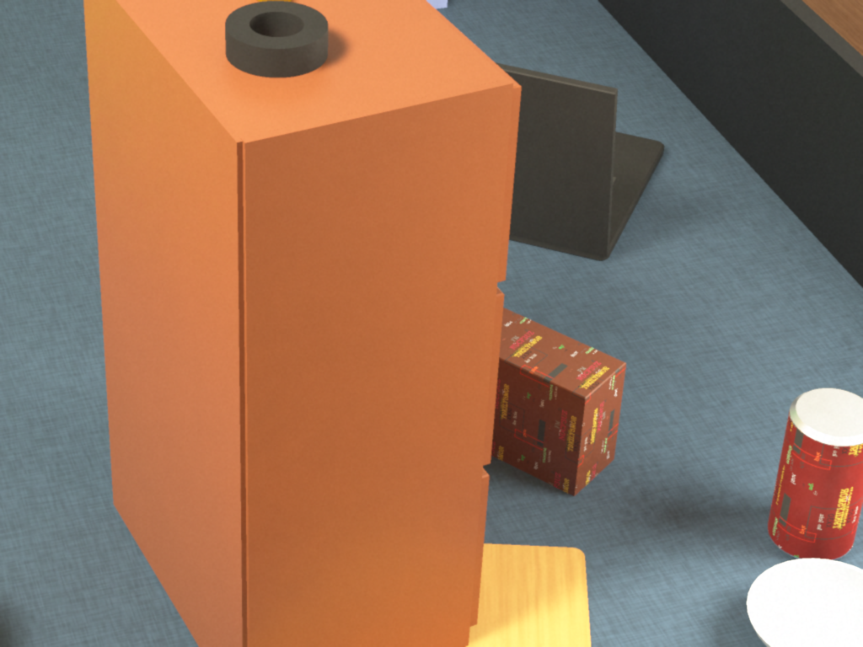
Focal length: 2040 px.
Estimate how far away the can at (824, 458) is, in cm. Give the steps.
Physical size: about 13.1 cm
Endpoints: (806, 558), (838, 389)
Apparent size = sqrt((838 - 806)^2 + (558 - 389)^2) = 172 px
Depth = focal length * physical size / apparent size = 2040 * 13.1 / 172 = 155.4 cm
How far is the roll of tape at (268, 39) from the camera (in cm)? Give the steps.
Physical size: about 5.9 cm
Endpoints: (225, 39), (327, 39)
Apparent size = 327 - 225 = 102 px
Depth = focal length * physical size / apparent size = 2040 * 5.9 / 102 = 118.0 cm
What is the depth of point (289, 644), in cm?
135.7
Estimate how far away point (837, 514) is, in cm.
150.9
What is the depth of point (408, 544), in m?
1.36
